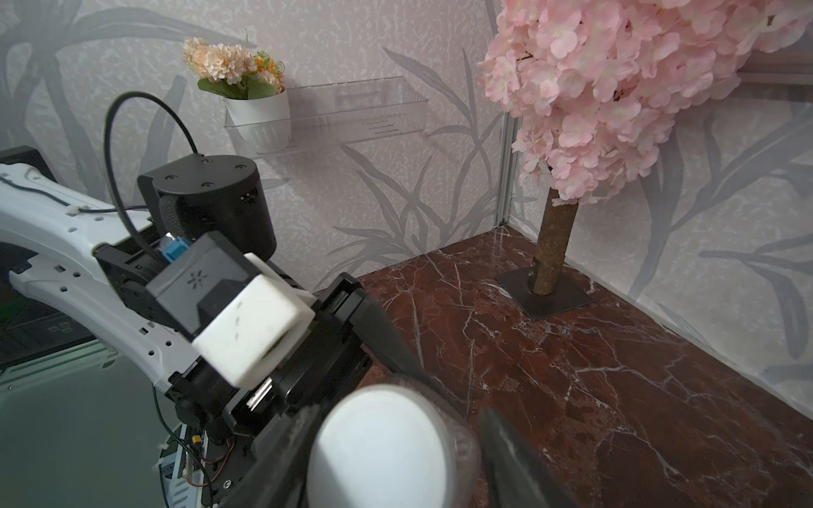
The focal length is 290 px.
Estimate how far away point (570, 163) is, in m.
0.40
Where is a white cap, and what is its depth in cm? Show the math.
Location: (382, 459)
Edges: (313, 446), (451, 446)
Size in pixels = 451 − 313 = 138 px
True size ≈ 3.7 cm
Depth = focal length × true size / size in pixels = 290 × 3.7 / 138 = 7.8 cm
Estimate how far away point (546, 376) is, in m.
0.47
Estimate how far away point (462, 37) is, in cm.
62.4
